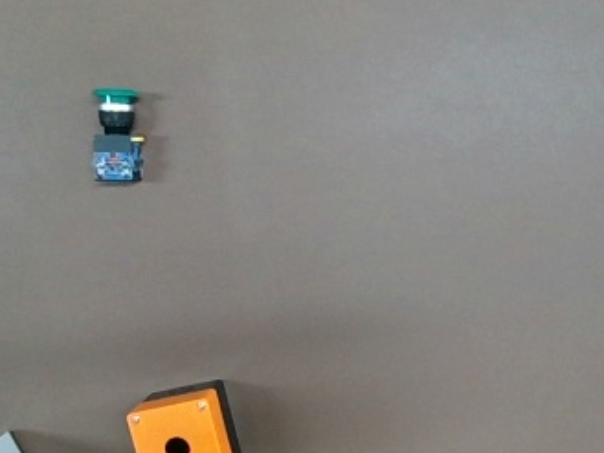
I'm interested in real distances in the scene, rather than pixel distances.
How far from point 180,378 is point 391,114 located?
30.7cm

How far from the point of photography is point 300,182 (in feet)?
2.091

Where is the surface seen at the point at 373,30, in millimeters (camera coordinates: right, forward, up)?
(63, 623, 168)

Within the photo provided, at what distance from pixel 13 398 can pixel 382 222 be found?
382 millimetres

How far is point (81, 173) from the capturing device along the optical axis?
0.659 meters

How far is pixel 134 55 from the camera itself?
2.126 ft

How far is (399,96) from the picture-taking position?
0.624 meters

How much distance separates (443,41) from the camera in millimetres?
617

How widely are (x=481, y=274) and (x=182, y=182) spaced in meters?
0.279

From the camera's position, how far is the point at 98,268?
26.07 inches

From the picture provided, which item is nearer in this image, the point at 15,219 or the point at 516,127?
the point at 516,127

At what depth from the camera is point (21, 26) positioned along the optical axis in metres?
0.658

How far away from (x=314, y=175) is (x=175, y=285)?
0.529ft

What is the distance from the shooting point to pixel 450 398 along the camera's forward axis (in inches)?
24.89

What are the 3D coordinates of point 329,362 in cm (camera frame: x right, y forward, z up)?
(2.6, 64.3, -12.5)

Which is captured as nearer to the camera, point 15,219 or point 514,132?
point 514,132

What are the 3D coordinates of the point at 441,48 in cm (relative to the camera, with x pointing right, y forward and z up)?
(12.1, 61.7, 15.2)

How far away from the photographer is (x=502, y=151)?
61.6 centimetres

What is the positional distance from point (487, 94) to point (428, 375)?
0.835 feet

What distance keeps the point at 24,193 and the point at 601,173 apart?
51.4 cm
